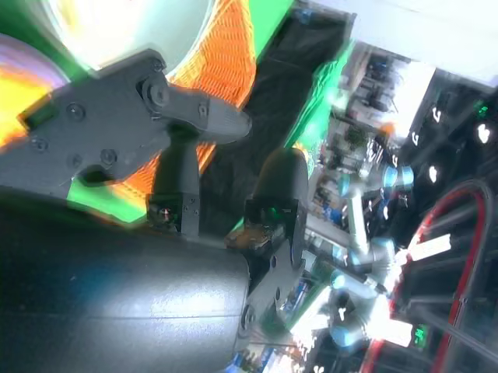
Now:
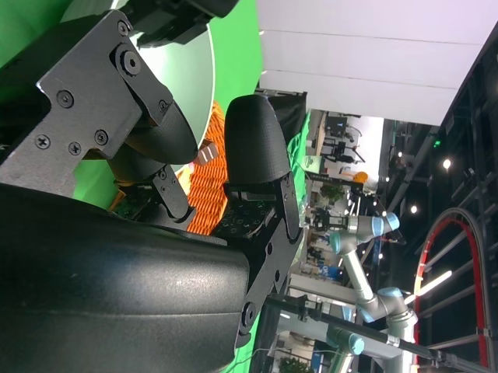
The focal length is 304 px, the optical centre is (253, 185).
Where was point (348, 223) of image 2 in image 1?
[360, 166]
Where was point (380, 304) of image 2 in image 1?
[370, 251]
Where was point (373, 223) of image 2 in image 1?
[387, 172]
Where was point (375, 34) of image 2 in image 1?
out of view
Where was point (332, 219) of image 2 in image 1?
[346, 160]
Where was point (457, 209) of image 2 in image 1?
[478, 182]
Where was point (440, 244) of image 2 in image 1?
[449, 212]
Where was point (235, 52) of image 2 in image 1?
out of view
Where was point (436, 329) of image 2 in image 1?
[417, 286]
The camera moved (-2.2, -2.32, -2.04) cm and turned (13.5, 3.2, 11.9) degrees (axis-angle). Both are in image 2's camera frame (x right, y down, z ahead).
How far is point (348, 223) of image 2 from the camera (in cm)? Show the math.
Match in image 1: (360, 166)
Lens distortion: small
Without the rotation = (360, 166) rotated by (-13.5, -3.2, -11.9) degrees = (343, 218)
Parallax in x = 343 - 348 = -5 px, too small to triangulate
Depth by eye ≈ 125.0 cm
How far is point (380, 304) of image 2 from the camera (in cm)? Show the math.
Match in image 1: (370, 251)
Lens distortion: small
Without the rotation = (370, 251) rotated by (-13.5, -3.2, -11.9) degrees = (378, 302)
Parallax in x = 378 - 380 = -2 px, too small to triangulate
Depth by eye ≈ 160.6 cm
